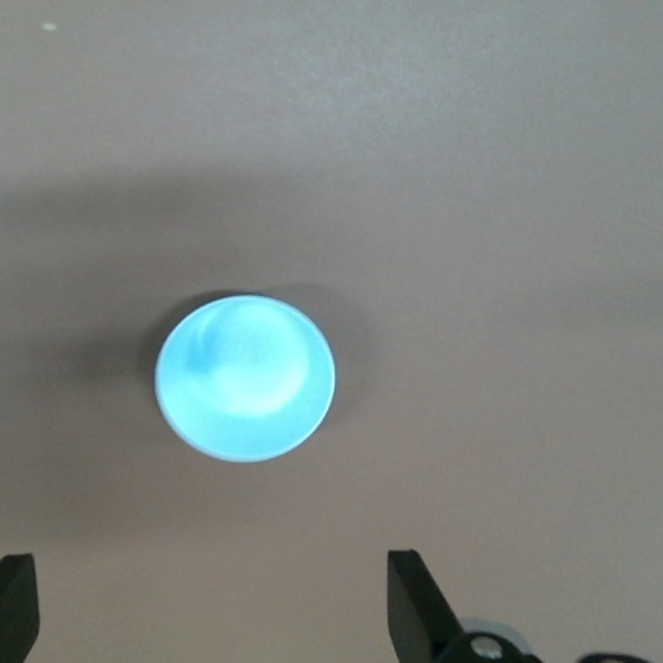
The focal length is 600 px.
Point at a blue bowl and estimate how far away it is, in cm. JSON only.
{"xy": [245, 366], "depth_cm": 44.0}
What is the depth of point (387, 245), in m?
0.418
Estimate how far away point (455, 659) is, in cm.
10.2
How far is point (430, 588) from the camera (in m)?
0.128
